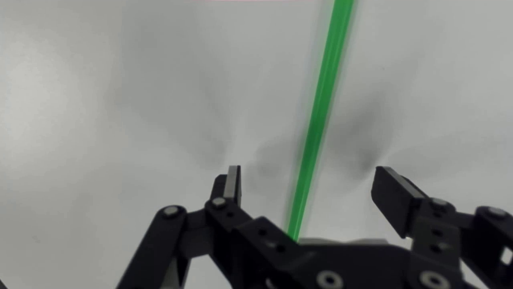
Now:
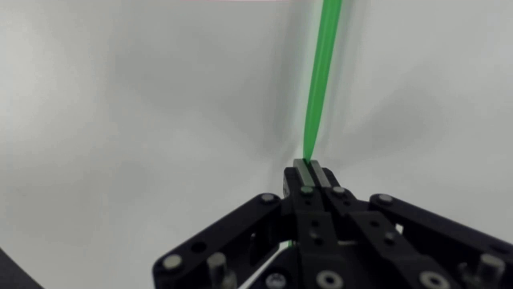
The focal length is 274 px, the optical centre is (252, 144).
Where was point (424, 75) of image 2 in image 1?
[423, 152]
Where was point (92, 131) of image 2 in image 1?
[109, 188]
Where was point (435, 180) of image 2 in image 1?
hidden
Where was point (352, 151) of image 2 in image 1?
[356, 215]
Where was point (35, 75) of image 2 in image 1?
[61, 138]
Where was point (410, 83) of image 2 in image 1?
[410, 158]
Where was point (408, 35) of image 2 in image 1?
[407, 119]
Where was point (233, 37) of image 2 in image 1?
[246, 114]
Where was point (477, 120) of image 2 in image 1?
[475, 192]
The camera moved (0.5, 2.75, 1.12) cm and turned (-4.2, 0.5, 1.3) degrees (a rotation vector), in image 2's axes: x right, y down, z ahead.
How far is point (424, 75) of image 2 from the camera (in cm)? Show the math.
Same point in image 1: (423, 152)
Lens distortion: small
With the camera's turn undone = (423, 152) rotated by (4.2, -0.5, -1.3) degrees = (420, 128)
Shift in y = 128 - 75 = 53 px
Pixels from centre = 128 - 144 = -16 px
Depth = (focal length * move down - pixels from centre * move ahead) / shift = (274 * 2.75 - (-16) * 1.12) / 53 = (753.5 - (-17.92)) / 53 = 771.42 / 53 = 14.6 cm
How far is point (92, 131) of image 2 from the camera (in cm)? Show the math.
Same point in image 1: (109, 188)
Lens distortion: small
With the camera's turn undone = (109, 188) rotated by (4.2, -0.5, -1.3) degrees = (108, 171)
Shift in y = 171 - 131 = 40 px
Pixels from centre = 171 - 144 = 27 px
Depth = (focal length * move down - pixels from centre * move ahead) / shift = (274 * 2.75 - 27 * 1.12) / 40 = (753.5 - 30.24) / 40 = 723.26 / 40 = 18.1 cm
